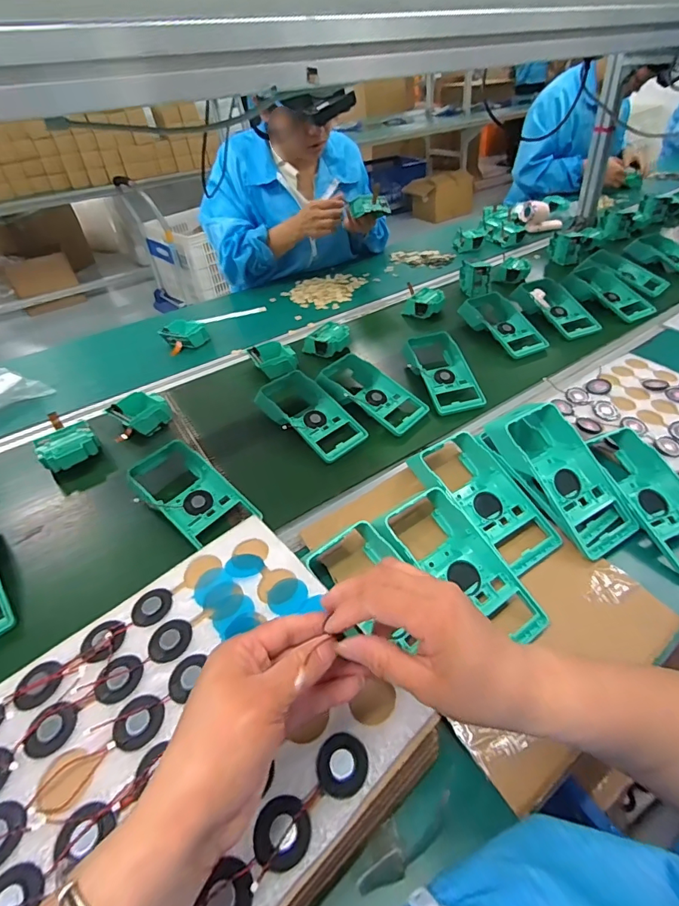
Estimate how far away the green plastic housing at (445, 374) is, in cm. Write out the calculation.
Opposite edges: (423, 335), (464, 412)
Physical size ≈ 14.8 cm
Size in the image = sqrt((464 - 423)^2 + (412 - 335)^2) = 87 px
Focal length ≈ 450 px
Distance from the camera = focal length * physical size / size in the image = 450 * 14.8 / 87 = 76.6 cm
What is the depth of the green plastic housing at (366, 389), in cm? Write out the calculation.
Opposite edges: (329, 364), (414, 426)
Physical size ≈ 16.9 cm
Size in the image = sqrt((414 - 329)^2 + (426 - 364)^2) = 105 px
Distance from the camera = focal length * physical size / size in the image = 450 * 16.9 / 105 = 72.4 cm
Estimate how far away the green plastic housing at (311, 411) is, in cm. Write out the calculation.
Opposite edges: (271, 380), (349, 453)
Physical size ≈ 16.1 cm
Size in the image = sqrt((349 - 271)^2 + (453 - 380)^2) = 107 px
Distance from the camera = focal length * physical size / size in the image = 450 * 16.1 / 107 = 67.7 cm
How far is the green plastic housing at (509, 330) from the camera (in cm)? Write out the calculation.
Opposite edges: (469, 298), (541, 352)
Physical size ≈ 17.7 cm
Size in the image = sqrt((541 - 469)^2 + (352 - 298)^2) = 90 px
Distance from the camera = focal length * physical size / size in the image = 450 * 17.7 / 90 = 88.5 cm
